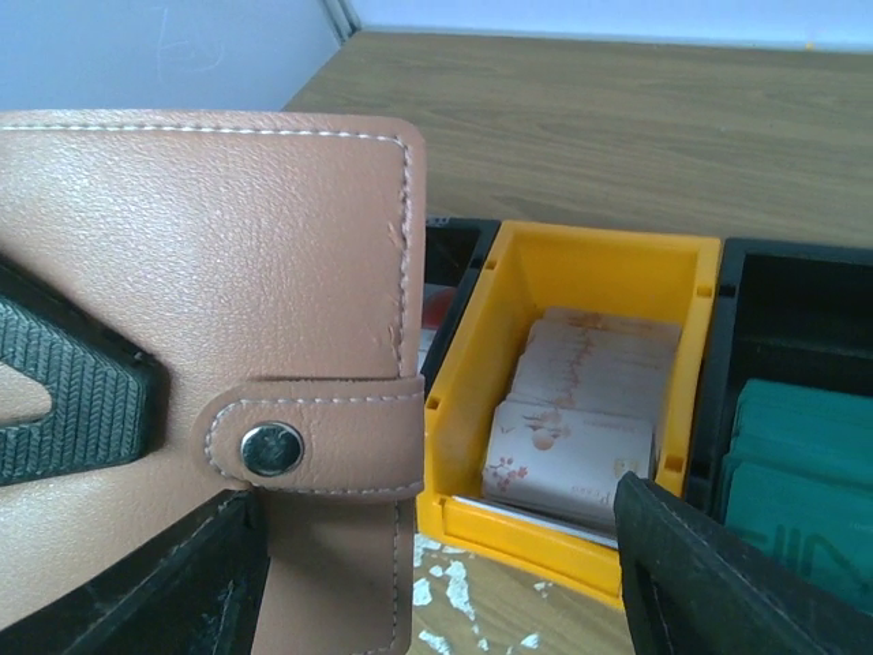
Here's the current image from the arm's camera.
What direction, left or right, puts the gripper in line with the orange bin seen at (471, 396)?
right
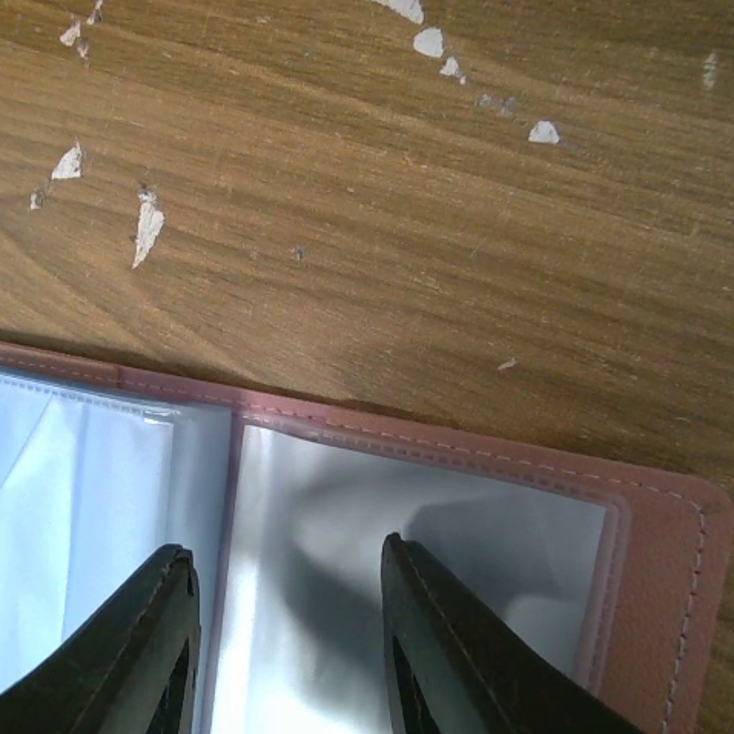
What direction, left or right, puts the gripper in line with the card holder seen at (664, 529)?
right
